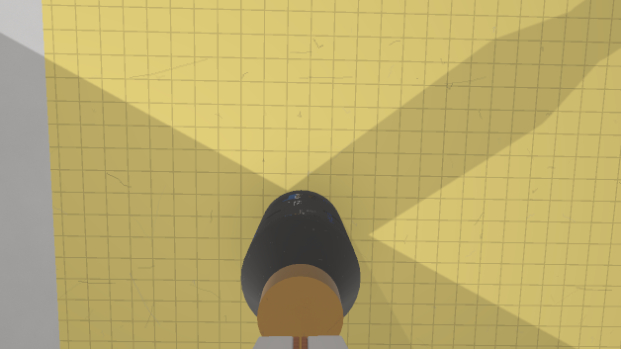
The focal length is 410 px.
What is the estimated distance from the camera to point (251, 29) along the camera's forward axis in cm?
24.9

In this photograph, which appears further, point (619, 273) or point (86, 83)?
point (619, 273)

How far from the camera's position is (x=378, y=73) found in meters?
0.253

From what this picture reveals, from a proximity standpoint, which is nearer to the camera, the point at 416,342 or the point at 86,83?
the point at 86,83

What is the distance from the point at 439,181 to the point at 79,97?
230mm

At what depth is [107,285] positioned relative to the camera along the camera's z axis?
10.44 inches

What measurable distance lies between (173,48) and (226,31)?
0.113ft

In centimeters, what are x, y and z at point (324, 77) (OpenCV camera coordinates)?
(0.9, -6.0, 25.3)

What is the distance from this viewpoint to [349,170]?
0.851 feet

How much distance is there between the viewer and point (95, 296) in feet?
0.872

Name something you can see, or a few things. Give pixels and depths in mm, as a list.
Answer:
- bottle (301, 268): 148 mm

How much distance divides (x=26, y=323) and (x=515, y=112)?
0.343 meters

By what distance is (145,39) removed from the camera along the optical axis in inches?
9.76

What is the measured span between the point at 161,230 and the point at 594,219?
0.280 m

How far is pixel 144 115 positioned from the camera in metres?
0.253

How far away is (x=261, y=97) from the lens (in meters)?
0.253

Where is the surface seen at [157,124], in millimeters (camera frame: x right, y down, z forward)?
(-95, -31, 254)
